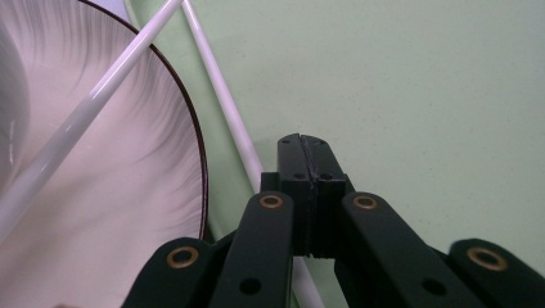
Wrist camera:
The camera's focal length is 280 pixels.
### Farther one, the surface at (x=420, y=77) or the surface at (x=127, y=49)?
The surface at (x=420, y=77) is farther.

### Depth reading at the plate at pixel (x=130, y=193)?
I'd say 10.3 cm.

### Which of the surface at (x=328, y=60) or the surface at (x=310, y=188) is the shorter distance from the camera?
That's the surface at (x=310, y=188).

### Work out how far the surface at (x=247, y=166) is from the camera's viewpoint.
Somewhere near 11.6 cm.

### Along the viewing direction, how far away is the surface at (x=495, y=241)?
11.4 cm from the camera.

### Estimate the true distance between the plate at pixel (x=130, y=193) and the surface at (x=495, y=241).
approx 14.6 cm

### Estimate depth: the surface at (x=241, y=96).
Looks like 13.1 cm.

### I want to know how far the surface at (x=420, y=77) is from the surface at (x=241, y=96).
9.5 cm or so.

